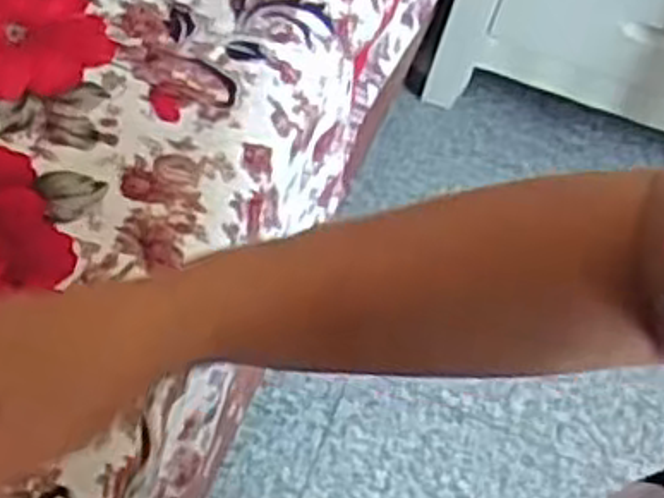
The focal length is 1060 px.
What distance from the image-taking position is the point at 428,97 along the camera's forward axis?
1.408 metres

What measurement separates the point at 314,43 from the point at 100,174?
0.183 m

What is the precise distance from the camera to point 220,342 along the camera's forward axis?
0.361 metres

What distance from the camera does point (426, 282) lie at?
382 millimetres

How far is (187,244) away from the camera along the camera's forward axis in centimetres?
55.6

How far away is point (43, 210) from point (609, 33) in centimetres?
87.8

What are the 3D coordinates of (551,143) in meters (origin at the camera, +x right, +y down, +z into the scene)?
(0.279, -0.141, 1.425)

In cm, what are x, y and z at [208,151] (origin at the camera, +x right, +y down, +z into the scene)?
(-7.1, -5.5, 59.7)

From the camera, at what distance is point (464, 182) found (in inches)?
53.97

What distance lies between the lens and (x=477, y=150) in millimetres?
1388

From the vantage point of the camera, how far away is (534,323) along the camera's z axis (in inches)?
16.16

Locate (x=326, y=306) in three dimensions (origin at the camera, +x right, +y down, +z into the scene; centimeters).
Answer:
(-0.3, 1.9, 37.5)

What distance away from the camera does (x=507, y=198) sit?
411mm

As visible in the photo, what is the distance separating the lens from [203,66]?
2.087 ft
